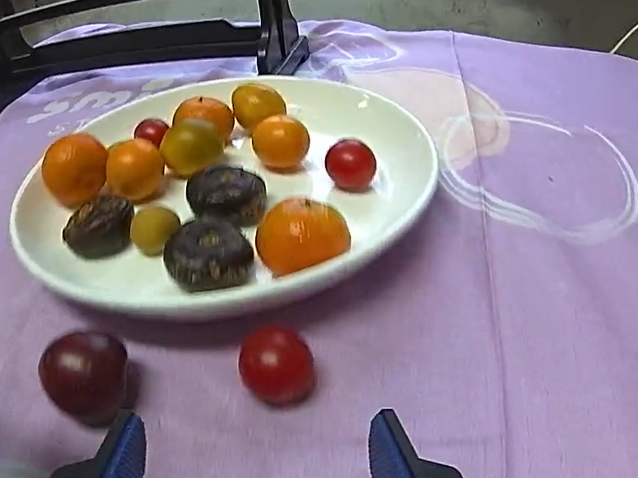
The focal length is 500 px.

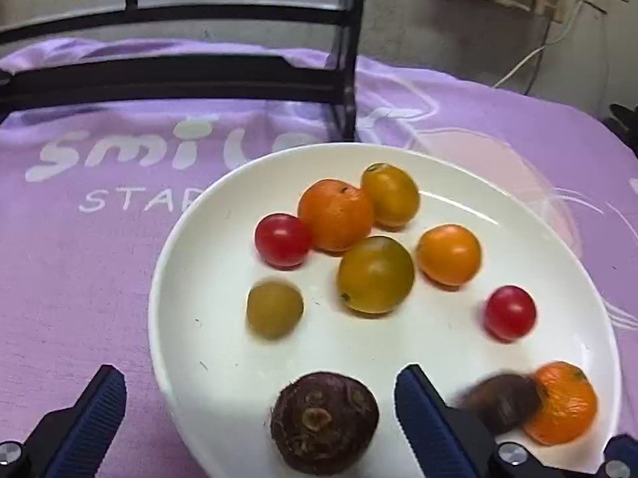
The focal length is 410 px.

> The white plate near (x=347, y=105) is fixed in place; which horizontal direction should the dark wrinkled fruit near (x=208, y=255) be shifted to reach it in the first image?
Right
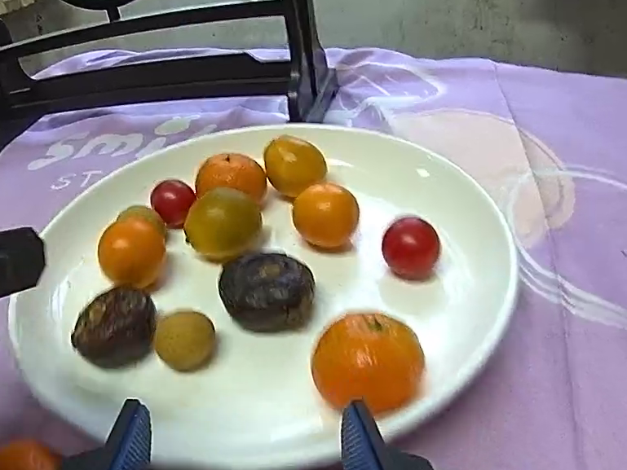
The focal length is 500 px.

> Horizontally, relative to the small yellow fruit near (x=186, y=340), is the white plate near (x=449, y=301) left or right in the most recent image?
Right
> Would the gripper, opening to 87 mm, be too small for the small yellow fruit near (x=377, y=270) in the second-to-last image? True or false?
False
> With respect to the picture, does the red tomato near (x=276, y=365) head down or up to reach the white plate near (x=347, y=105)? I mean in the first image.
Up
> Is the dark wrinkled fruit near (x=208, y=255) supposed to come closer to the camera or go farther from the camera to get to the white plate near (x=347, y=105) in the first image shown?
Farther
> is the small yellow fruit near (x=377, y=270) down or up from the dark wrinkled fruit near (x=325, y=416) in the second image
Up
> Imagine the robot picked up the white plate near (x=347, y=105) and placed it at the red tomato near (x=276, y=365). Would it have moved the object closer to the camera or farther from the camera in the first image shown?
Closer
